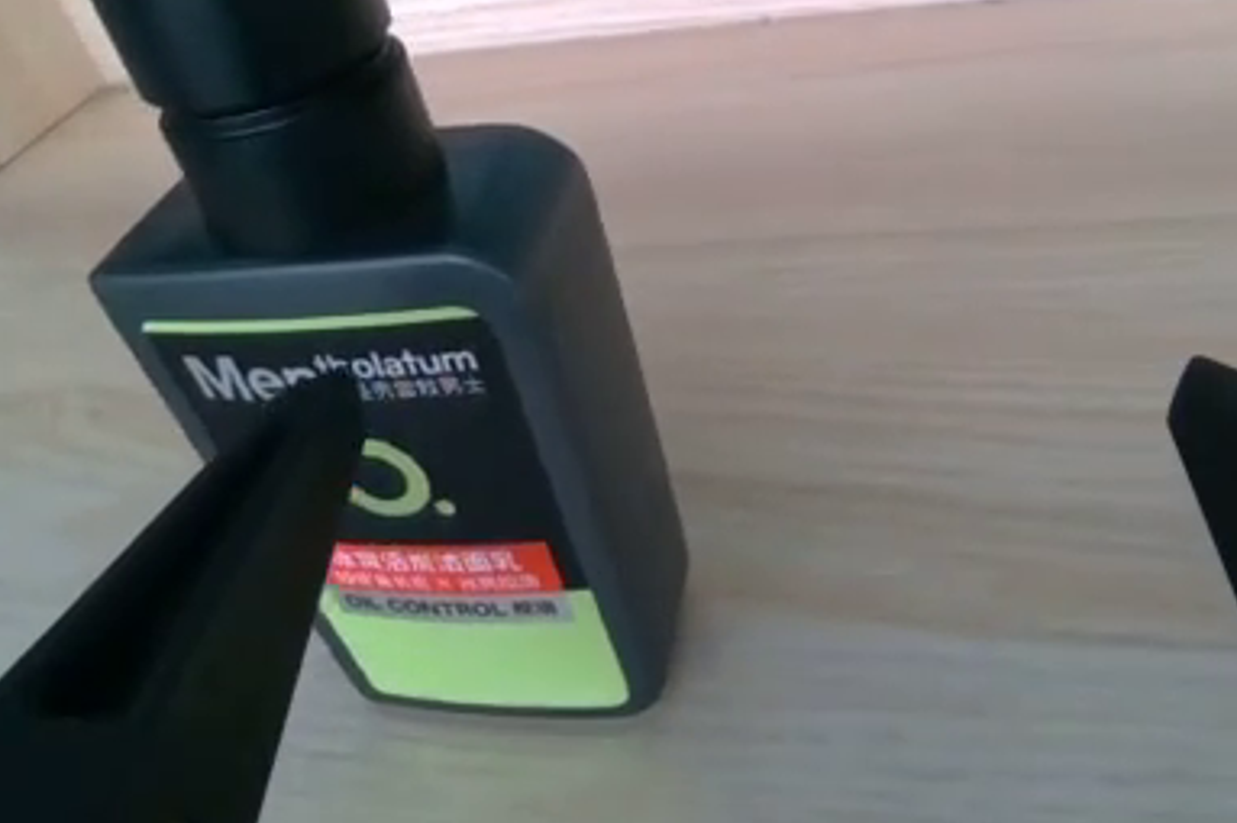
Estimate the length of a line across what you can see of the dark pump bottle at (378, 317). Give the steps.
Real size ~ 6.7 cm
Edges: (149, 378), (611, 256)
Size in the image = sqrt((611 - 149)**2 + (378 - 256)**2) = 478 px
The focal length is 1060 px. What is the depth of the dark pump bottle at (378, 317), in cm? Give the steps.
Distance from the camera = focal length * real size / size in the image = 1060 * 6.7 / 478 = 14.9 cm
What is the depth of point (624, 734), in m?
0.19
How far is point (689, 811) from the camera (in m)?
0.18
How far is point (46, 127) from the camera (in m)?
0.47
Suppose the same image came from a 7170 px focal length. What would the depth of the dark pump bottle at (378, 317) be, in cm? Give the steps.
Distance from the camera = focal length * real size / size in the image = 7170 * 6.7 / 478 = 100.5 cm
